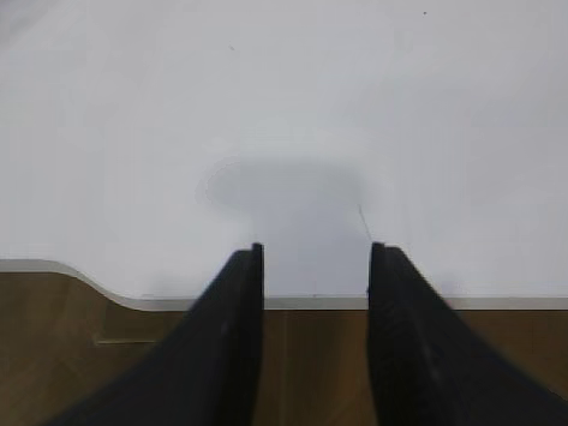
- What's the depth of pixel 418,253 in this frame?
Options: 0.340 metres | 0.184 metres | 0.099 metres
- 0.340 metres
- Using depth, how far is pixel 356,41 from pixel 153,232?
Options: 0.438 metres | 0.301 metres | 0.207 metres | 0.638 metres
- 0.207 metres
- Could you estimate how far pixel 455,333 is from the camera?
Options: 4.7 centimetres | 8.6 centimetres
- 8.6 centimetres
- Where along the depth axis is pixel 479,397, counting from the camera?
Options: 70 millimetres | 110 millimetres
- 70 millimetres
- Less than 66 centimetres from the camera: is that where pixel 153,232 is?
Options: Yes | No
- Yes
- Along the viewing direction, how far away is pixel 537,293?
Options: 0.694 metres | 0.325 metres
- 0.325 metres
